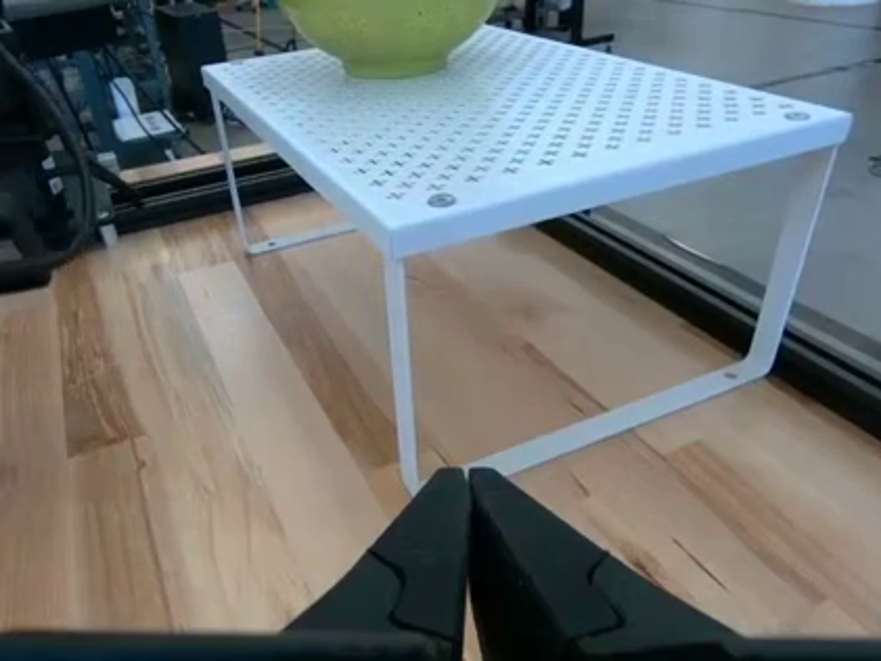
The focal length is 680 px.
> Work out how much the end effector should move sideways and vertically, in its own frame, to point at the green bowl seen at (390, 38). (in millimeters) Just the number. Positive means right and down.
-19, -100
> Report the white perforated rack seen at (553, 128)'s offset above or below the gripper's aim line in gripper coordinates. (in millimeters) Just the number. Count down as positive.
-54
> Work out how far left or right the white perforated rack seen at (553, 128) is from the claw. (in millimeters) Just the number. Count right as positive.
55
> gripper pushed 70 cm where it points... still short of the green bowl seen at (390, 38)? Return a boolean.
False
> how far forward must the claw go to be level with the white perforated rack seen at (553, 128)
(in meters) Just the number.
0.223
